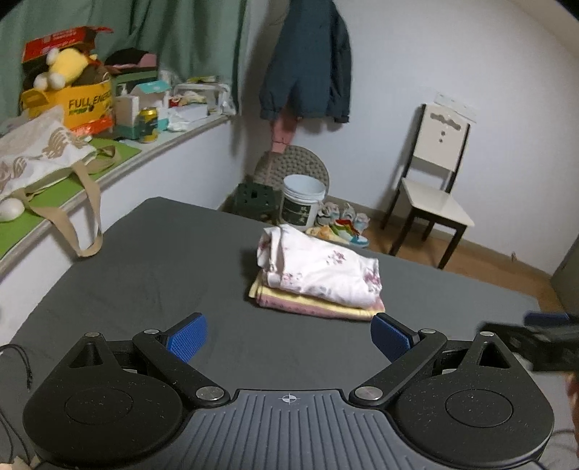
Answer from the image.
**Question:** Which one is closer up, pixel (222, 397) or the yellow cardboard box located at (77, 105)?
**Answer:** pixel (222, 397)

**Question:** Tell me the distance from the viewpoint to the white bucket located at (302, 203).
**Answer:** about 1.427 m

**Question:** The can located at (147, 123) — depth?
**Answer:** about 0.671 m

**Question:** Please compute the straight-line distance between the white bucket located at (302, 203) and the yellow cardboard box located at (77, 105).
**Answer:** about 1.153 m

